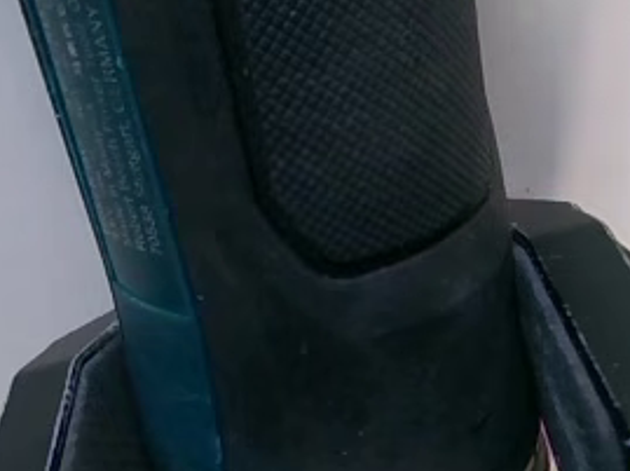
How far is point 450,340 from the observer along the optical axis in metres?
0.075

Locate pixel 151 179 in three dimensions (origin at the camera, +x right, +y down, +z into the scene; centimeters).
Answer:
(-1.2, -0.4, 6.7)

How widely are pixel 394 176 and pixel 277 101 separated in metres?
0.011

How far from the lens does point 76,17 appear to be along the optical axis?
6.4 centimetres

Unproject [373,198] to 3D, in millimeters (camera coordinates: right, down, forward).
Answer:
(4, -3, 70)

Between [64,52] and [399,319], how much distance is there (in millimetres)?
32

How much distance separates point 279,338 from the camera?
0.071m

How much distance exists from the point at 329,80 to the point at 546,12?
0.039 meters

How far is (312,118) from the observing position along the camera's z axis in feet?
0.218

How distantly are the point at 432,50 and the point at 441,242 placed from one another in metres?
0.015

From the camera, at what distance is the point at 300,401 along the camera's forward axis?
73mm

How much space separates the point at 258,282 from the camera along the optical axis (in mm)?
70

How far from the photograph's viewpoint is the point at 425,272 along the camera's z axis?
2.85 inches

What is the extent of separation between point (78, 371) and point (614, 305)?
0.045 meters

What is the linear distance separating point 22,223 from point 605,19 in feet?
0.212

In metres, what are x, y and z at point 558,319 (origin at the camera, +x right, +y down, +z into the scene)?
(0.019, 0.007, 0.073)

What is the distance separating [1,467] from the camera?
7.0cm

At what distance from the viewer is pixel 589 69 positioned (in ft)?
0.323
